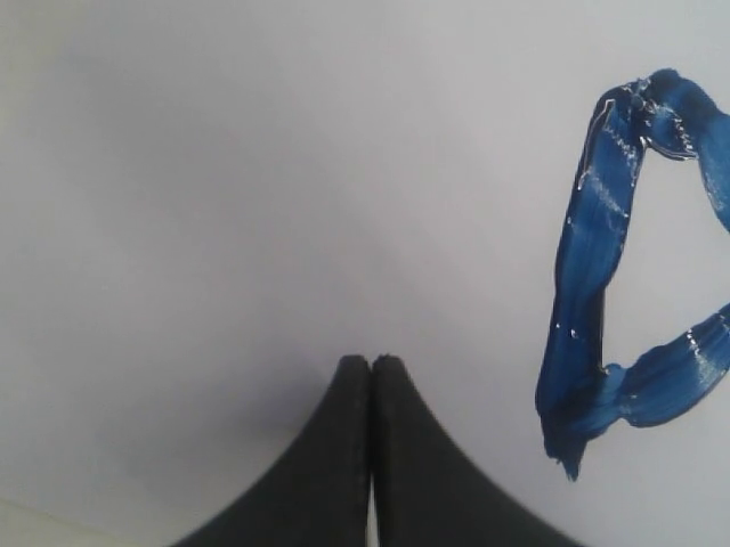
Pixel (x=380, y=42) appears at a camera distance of 14 cm.
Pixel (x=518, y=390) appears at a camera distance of 15 cm.
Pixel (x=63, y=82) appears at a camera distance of 11 cm.
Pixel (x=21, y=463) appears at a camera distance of 10 cm.
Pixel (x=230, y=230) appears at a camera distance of 12 cm.
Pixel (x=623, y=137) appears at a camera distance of 17 cm.
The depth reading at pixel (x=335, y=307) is 13 cm.
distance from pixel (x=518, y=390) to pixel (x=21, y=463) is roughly 11 cm
